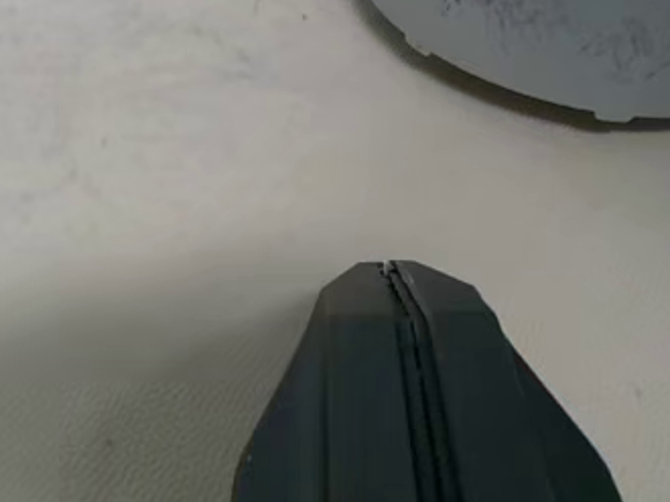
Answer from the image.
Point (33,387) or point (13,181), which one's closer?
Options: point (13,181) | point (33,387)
point (33,387)
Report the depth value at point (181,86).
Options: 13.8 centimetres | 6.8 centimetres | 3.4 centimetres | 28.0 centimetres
13.8 centimetres
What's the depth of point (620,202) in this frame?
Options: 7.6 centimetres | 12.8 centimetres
12.8 centimetres
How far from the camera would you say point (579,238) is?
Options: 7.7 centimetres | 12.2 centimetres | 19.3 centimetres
12.2 centimetres
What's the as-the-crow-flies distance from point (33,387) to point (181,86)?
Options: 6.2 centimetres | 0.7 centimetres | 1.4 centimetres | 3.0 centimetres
6.2 centimetres
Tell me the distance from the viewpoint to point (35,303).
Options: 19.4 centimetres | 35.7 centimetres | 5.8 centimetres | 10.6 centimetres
10.6 centimetres
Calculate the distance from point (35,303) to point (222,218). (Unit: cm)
2.9 centimetres
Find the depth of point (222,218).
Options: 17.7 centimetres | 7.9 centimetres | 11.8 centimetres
11.8 centimetres
